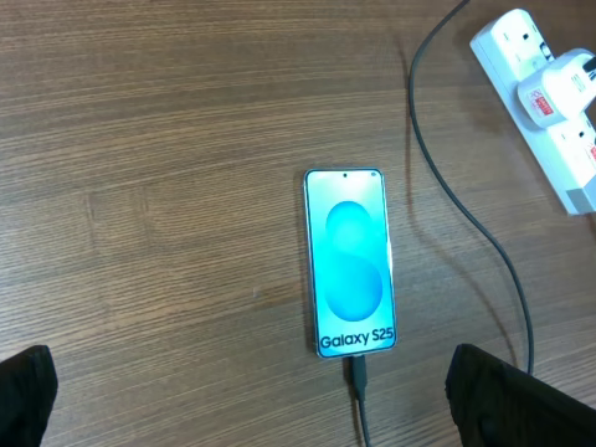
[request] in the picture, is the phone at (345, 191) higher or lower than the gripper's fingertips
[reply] higher
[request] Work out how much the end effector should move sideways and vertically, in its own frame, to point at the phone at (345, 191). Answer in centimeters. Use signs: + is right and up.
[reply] (7.4, -4.6)
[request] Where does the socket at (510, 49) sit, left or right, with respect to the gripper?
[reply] right
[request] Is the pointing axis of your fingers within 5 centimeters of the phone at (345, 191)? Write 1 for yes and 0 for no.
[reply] 0
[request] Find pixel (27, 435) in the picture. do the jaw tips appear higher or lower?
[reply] higher
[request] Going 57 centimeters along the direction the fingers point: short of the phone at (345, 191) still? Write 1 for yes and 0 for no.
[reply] 0
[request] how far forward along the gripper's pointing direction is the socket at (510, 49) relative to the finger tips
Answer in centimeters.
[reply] 32.7
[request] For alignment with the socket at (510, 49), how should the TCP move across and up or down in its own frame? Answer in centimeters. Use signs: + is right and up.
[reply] (23.5, 5.6)
